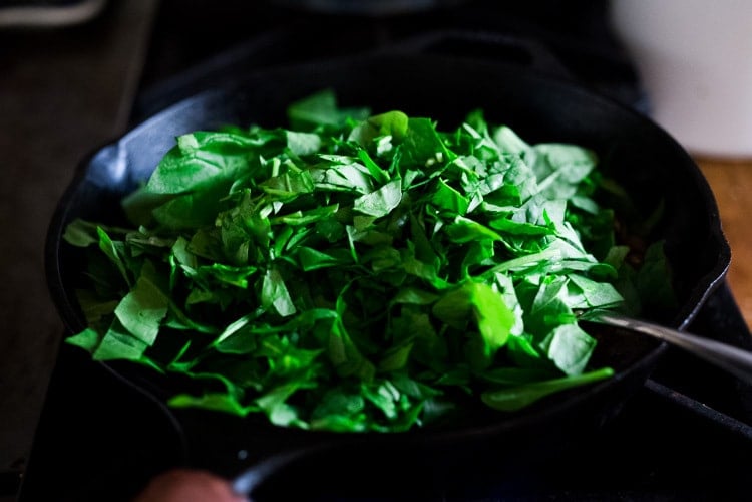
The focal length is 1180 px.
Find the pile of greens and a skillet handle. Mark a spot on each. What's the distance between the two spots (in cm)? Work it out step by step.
Pile of greens: pixel (358, 268), depth ≈ 48.6 cm
Skillet handle: pixel (485, 50), depth ≈ 72.3 cm
Gap in the image plane ≈ 14.9 cm
Depth gap = 72.3 - 48.6 = 23.7 cm
Distance = √(gap in the image plane² + depth gap²) = √(14.9² + 23.7²) = 28.0 cm
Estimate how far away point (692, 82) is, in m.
0.68
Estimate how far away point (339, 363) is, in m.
0.47
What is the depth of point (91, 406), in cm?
54.9
